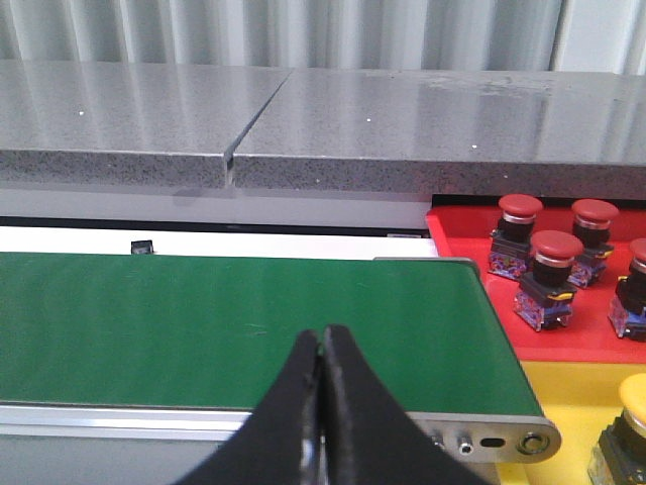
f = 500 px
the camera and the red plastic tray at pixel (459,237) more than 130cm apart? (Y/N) N.
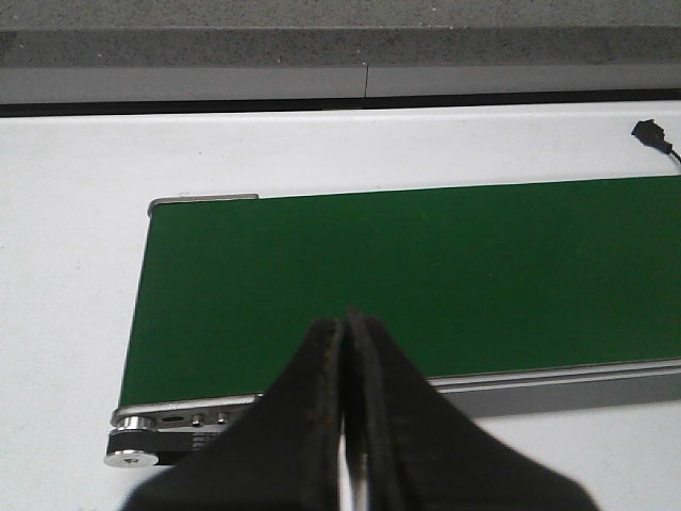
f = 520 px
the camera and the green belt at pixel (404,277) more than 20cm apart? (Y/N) Y.
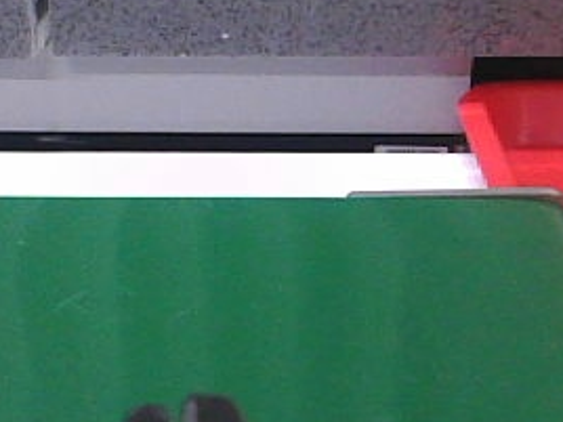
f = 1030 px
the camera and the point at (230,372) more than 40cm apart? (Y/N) N.
